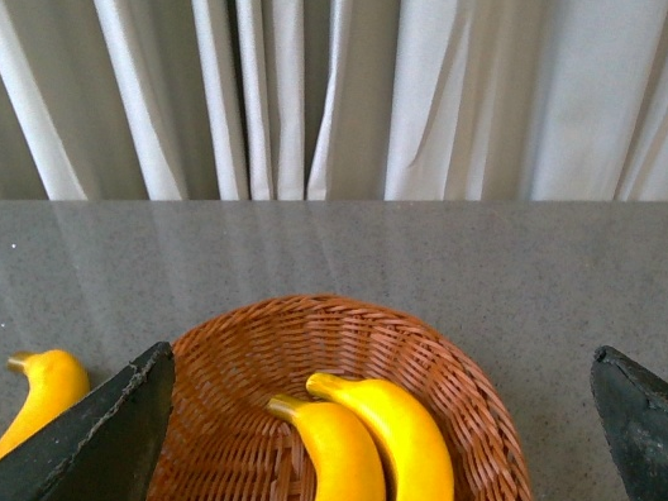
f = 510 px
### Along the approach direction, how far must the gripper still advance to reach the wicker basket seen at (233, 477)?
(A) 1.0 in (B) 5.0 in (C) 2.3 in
(B)

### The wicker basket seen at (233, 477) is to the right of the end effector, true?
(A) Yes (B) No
(B)

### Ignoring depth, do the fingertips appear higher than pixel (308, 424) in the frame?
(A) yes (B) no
(A)

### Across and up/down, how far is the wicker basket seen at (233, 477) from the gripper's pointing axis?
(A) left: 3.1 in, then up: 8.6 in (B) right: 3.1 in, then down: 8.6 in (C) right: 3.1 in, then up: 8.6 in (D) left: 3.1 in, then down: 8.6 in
(D)

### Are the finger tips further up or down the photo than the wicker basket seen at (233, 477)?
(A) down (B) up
(B)

